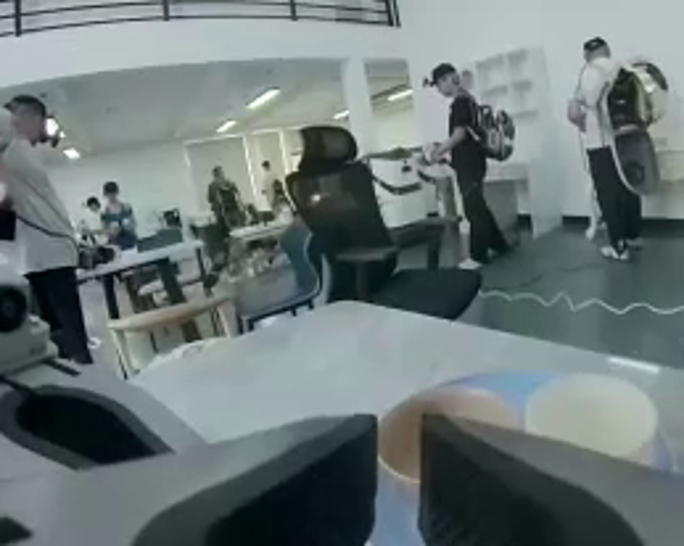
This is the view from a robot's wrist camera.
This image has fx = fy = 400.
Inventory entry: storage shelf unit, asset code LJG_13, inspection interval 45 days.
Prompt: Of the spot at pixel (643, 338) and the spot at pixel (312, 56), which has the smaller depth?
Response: The spot at pixel (643, 338) is nearer the lens.

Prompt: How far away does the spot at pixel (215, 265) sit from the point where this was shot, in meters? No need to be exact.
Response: Roughly 5.4 m.

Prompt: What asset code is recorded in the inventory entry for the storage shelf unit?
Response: LJG_13

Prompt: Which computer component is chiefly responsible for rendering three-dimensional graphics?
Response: The graphics processing unit (GPU)

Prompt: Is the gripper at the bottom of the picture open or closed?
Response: Slightly open

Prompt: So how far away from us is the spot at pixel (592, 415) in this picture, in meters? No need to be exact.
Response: Somewhere near 0.2 m.

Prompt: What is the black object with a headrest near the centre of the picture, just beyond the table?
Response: It is an office chair.

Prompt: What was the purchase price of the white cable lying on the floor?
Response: The photo cannot show that

